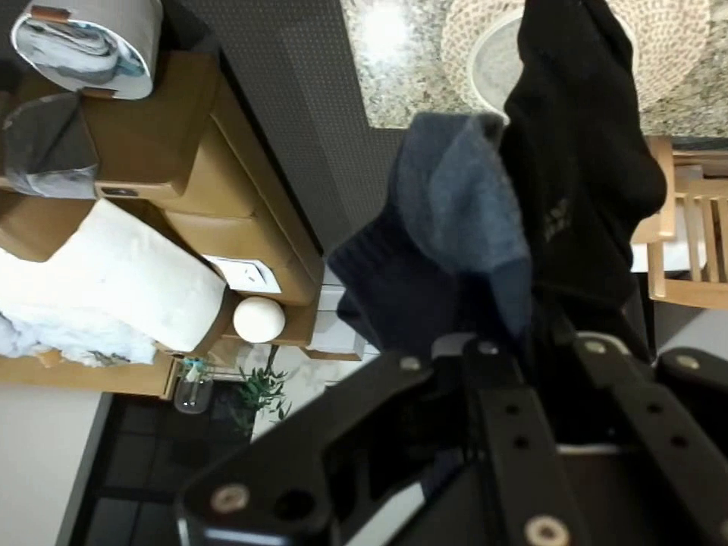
Operator: Locate a black sock and estimate the distance from the camera (cm).
Robot: column 580, row 152, 15.9 cm
Operator: what depth is the dark blue-grey sock at
Robot: around 13.8 cm
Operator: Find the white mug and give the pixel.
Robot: No white mug in view, so I can't say.
Operator: The point at column 349, row 368 or the point at column 234, row 301, which one's closer?
Robot: the point at column 234, row 301
